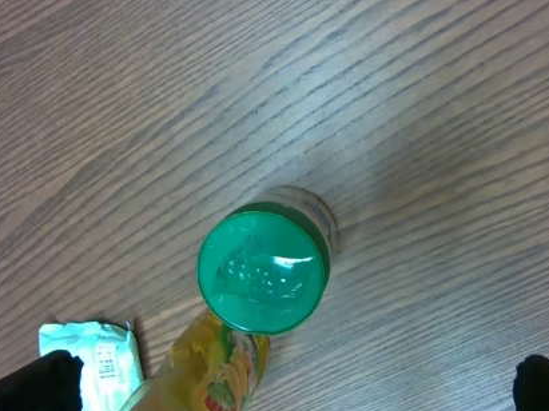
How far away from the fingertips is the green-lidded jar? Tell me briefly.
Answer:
4.6in from the fingertips.
